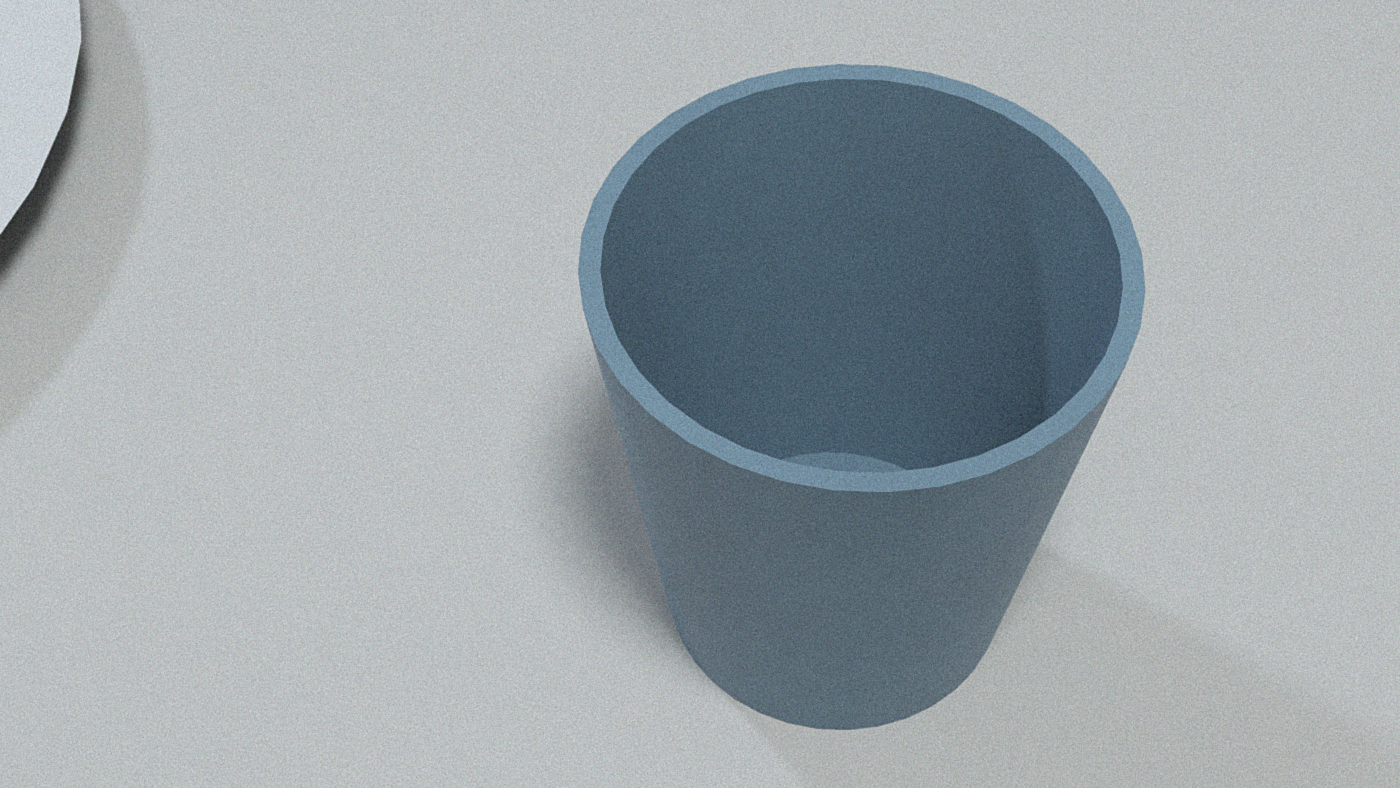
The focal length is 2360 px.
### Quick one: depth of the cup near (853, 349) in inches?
14.7 inches

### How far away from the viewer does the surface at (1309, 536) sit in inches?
15.1 inches

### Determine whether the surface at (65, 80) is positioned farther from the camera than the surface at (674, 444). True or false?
true

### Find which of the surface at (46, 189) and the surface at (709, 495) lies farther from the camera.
the surface at (46, 189)

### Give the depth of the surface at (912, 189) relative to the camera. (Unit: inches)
13.7 inches

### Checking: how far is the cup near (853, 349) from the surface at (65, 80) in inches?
6.2 inches

